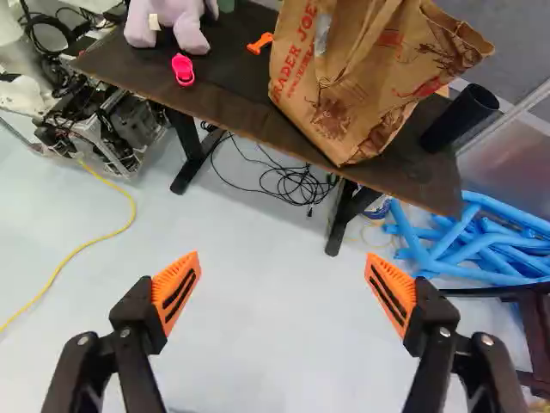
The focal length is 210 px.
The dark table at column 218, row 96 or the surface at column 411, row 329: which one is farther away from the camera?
It would be the dark table at column 218, row 96.
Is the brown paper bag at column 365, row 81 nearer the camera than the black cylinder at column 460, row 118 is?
yes
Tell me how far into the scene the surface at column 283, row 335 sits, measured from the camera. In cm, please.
Roughly 90.5 cm.
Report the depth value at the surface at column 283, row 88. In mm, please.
I'd estimate 499 mm.
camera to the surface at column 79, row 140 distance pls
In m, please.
Roughly 0.787 m from the viewpoint.
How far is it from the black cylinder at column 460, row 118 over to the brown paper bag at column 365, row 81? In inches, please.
It comes to 11.5 in.
